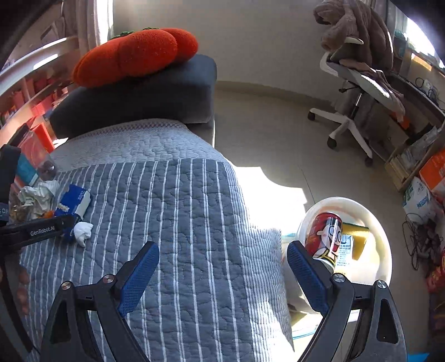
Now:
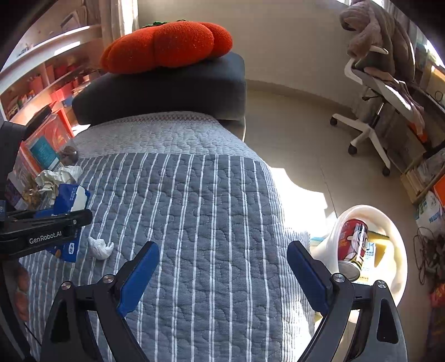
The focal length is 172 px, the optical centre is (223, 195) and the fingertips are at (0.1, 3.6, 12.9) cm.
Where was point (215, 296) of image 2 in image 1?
[180, 298]
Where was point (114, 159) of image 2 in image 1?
[86, 171]
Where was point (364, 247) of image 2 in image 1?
[337, 241]
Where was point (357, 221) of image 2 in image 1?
[328, 215]
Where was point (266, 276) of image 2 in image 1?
[229, 277]
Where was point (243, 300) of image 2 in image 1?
[207, 301]
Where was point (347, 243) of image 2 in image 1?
[317, 239]
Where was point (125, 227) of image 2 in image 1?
[96, 235]
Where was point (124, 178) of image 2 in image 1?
[95, 189]
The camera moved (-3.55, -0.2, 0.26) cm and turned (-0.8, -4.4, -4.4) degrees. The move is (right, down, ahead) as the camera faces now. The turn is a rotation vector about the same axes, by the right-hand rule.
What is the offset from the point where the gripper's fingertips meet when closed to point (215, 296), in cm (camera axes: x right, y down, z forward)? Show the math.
Same point in image 1: (180, 298)
Lens distortion: too large to triangulate
Estimated depth ≈ 16.6 cm
Right of the camera ≈ -0.9 cm
Down from the camera ≈ 11.1 cm
From the fingertips = (right, down, depth) - fingertips = (-0.9, 11.1, 16.6) - (0.1, 3.6, 12.9) = (-1.0, 7.5, 3.7) cm
Is that point where the fingertips would close? no
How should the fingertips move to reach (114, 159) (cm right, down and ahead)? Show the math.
Same point in image 1: (86, 171)
Lens distortion: too large to triangulate
Estimated depth ≈ 26.6 cm
Right of the camera ≈ -20.2 cm
Down from the camera ≈ -6.7 cm
From the fingertips = (right, down, depth) - fingertips = (-20.2, -6.7, 26.6) - (0.1, 3.6, 12.9) = (-20.3, -10.3, 13.7) cm
Is that point where the fingertips would close? no
